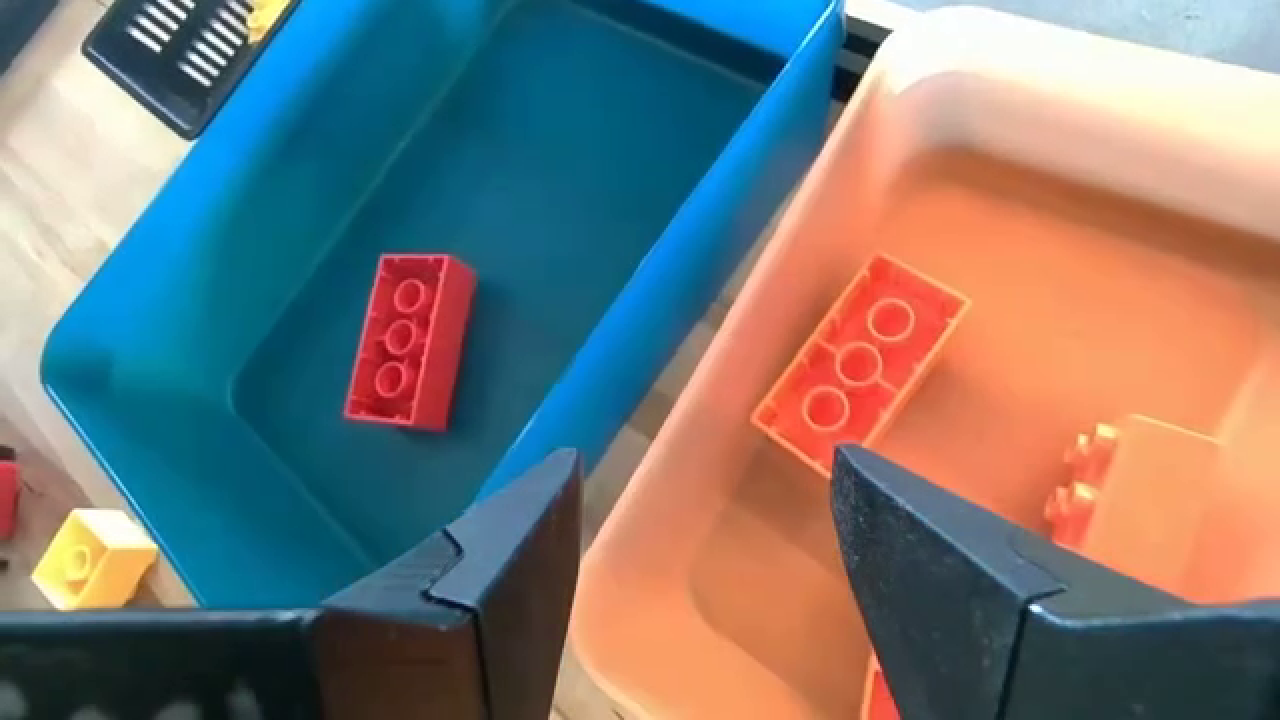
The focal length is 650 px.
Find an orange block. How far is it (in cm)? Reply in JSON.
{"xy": [861, 367], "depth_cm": 19.4}
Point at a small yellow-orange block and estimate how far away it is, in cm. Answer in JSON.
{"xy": [101, 557], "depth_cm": 26.1}
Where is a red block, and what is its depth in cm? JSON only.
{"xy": [425, 283], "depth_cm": 25.4}
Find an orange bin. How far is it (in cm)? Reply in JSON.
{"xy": [1047, 169], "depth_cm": 19.7}
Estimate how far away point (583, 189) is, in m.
0.265
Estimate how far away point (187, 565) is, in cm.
18.9
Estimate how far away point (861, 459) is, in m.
0.099
